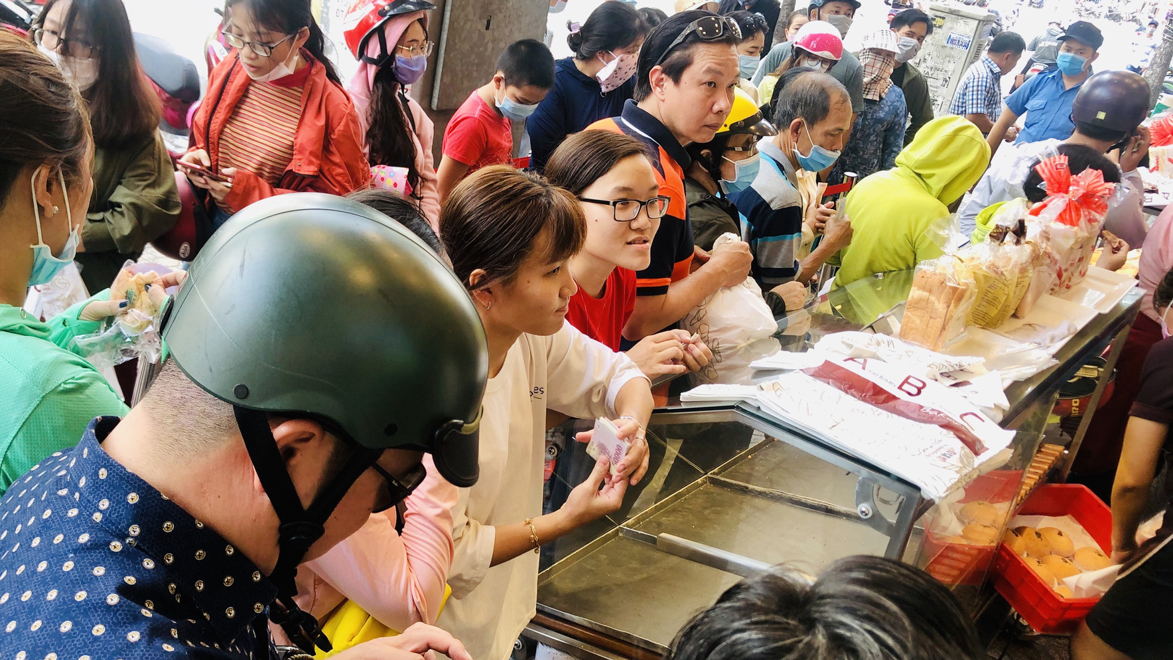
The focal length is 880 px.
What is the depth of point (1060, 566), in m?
3.189
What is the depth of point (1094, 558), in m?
3.254
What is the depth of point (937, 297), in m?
2.896
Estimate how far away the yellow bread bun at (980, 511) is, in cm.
278.7
